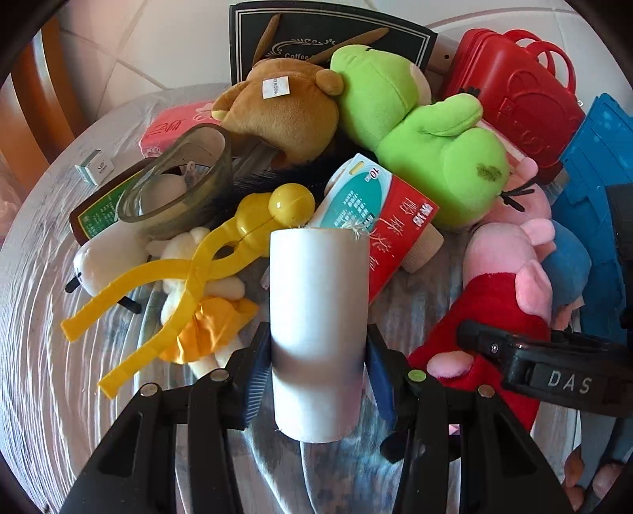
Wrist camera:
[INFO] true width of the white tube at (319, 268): 4.0 cm
